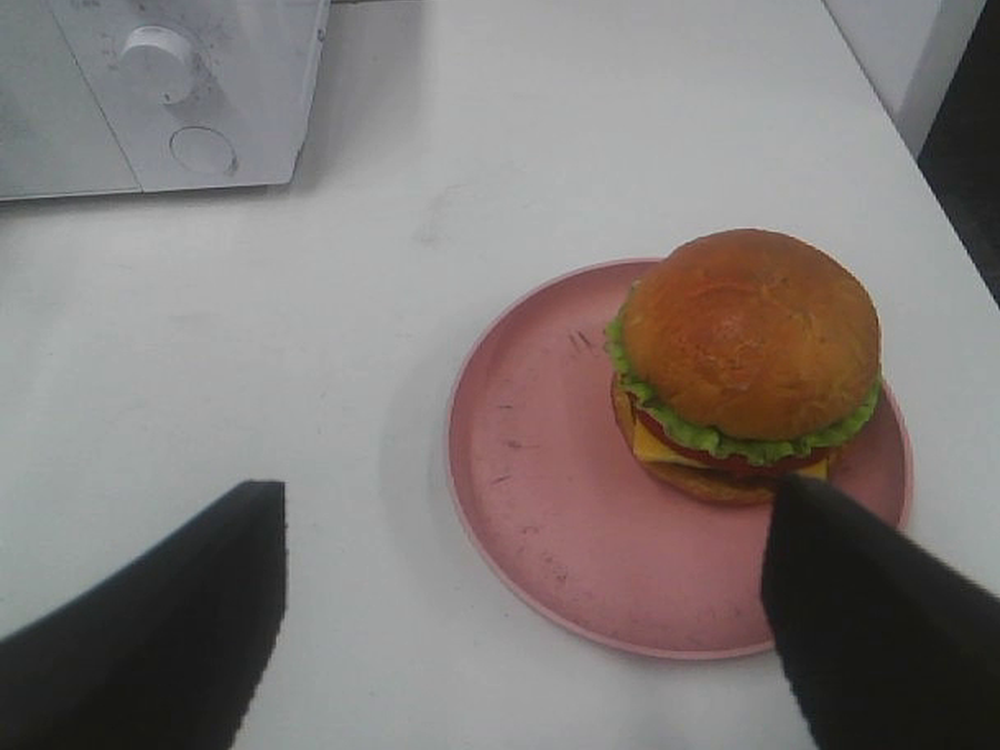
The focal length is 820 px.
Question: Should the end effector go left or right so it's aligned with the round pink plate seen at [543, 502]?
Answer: Right

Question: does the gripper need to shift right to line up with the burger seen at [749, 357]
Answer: Yes

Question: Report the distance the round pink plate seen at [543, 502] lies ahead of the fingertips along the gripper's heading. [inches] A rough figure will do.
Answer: 9 in

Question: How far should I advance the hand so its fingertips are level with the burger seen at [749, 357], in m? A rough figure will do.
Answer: 0.19 m

